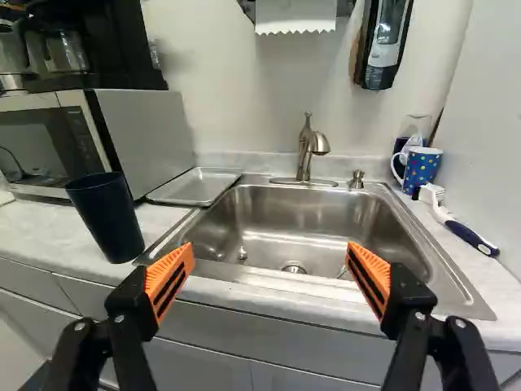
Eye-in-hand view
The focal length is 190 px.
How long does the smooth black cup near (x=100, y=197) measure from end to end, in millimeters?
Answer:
180 mm
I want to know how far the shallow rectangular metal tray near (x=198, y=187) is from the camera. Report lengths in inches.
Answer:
28.7 in
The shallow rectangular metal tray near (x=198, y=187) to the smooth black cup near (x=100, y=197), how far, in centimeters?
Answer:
40.5 cm
